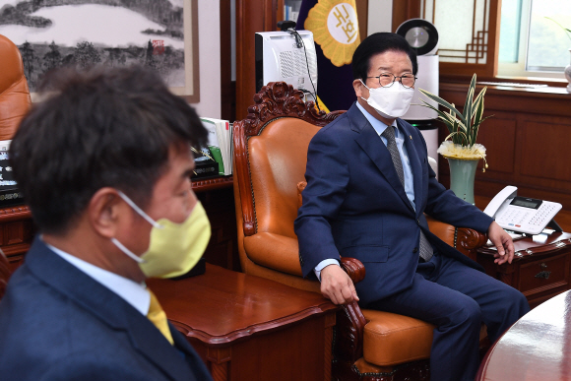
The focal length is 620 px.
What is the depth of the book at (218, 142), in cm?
244.5
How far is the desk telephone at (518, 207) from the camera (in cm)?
272.5
